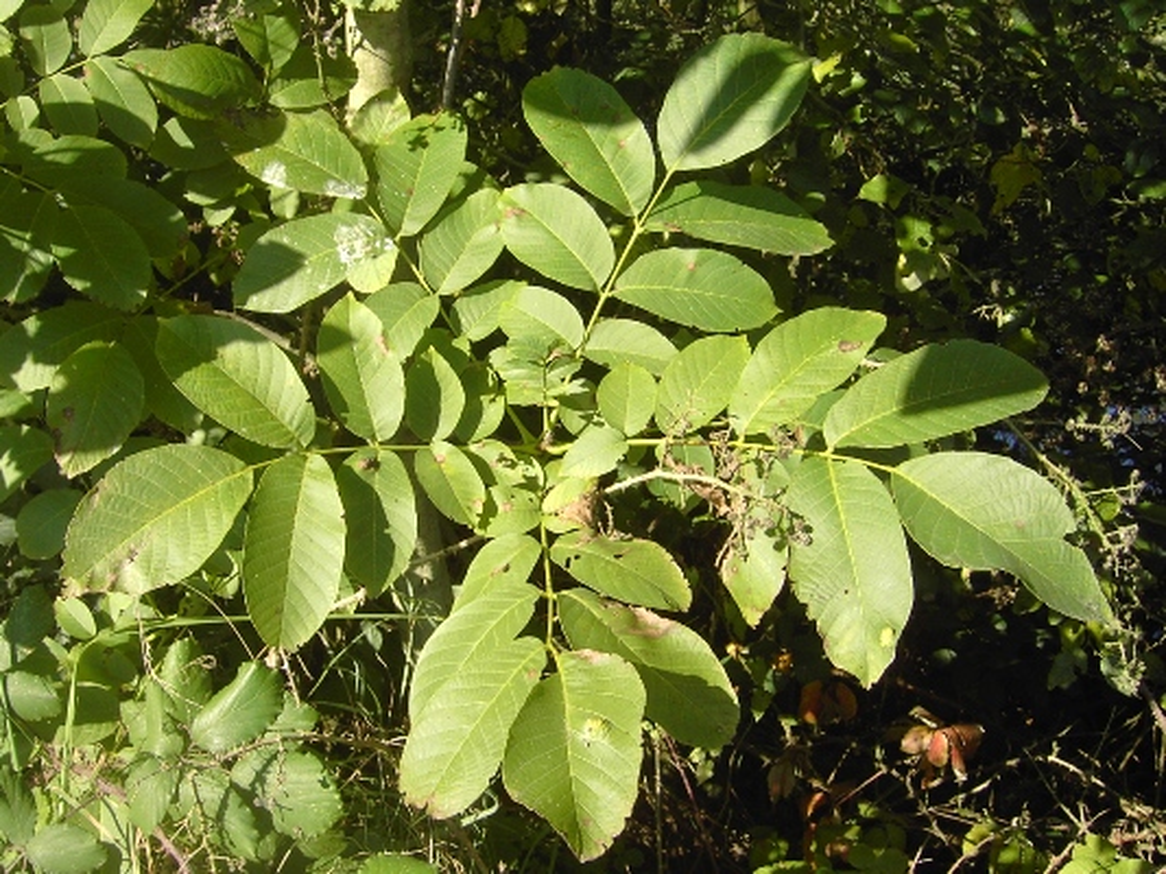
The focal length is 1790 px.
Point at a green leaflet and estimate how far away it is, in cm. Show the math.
Location: (850, 564)
Edges: (830, 459), (872, 682)
Span in the image = √((872 − 830)² + (682 − 459)²) = 227 px
True span ≈ 12.0 cm
Distance from the camera = focal length × true span ÷ span in the image = 1790 × 12.0 ÷ 227 = 94.6 cm
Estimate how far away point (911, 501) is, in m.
0.970
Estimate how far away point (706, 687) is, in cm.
94.8
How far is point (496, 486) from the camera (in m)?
1.054
